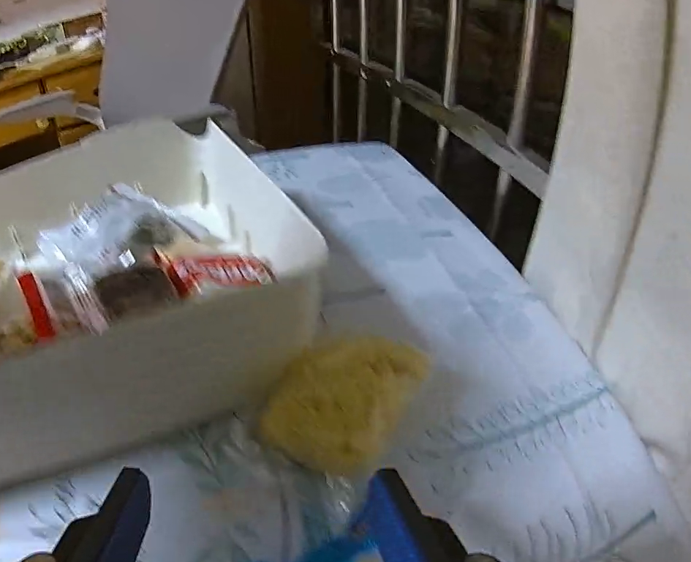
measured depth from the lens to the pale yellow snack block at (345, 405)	0.203m
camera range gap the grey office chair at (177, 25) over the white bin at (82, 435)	0.533m
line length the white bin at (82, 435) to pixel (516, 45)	0.450m
